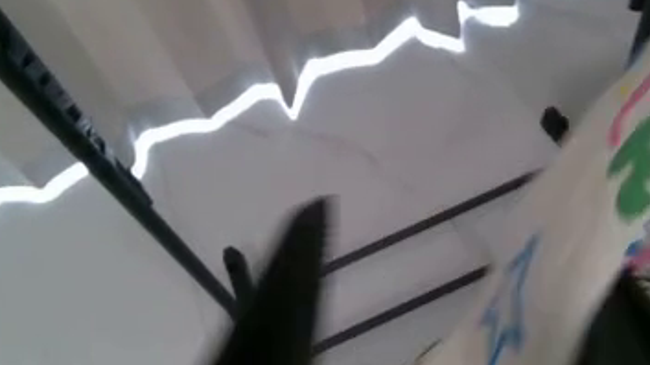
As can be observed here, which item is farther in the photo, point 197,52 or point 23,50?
point 197,52

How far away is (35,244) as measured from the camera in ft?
4.186

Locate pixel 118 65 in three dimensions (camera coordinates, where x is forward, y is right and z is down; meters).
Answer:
(1.229, -0.397, -0.224)

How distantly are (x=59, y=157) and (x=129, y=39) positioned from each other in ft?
0.999

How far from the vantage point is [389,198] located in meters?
1.204

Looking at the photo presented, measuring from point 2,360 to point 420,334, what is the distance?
2.552 feet

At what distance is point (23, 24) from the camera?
42.84 inches

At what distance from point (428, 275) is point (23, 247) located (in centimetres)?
82.6

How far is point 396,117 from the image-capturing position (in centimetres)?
130.4

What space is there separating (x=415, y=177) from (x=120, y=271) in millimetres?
612

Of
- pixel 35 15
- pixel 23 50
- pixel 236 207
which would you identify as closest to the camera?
pixel 23 50

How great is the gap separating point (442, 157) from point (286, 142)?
33.6cm

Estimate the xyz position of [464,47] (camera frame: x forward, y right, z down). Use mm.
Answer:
(1363, 318, -304)

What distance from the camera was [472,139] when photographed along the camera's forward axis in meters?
1.242

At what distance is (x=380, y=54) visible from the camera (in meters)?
1.383

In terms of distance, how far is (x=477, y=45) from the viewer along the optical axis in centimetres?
136.5

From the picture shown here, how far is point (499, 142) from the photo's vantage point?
48.31 inches

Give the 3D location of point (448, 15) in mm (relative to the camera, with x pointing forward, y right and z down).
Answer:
(1333, 273, -364)

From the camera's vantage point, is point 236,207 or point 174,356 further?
point 236,207

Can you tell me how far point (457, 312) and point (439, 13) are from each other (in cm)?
66.6

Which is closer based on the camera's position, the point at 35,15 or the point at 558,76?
the point at 35,15

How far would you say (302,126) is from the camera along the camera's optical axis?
1.330 meters

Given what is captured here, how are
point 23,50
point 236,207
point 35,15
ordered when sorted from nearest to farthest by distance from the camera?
point 23,50, point 35,15, point 236,207
